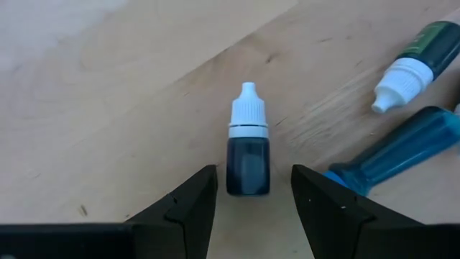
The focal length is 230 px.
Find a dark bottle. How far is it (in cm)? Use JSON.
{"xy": [248, 146], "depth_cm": 9.6}
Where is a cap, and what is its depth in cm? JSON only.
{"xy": [406, 80], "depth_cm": 9.7}
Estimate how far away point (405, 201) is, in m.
0.107
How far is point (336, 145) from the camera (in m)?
0.108
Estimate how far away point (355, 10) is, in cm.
11.3
